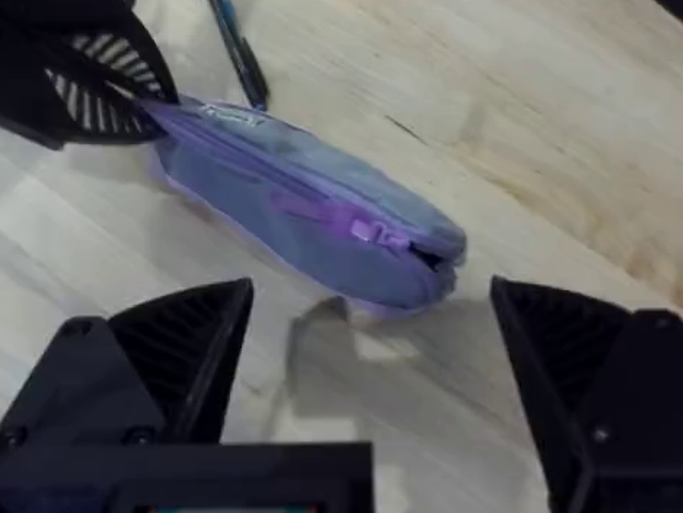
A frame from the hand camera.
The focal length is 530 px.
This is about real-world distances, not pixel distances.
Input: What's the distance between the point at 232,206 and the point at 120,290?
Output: 0.122 metres
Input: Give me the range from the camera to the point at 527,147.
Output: 0.371 metres
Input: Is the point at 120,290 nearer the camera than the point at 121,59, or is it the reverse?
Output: the point at 121,59
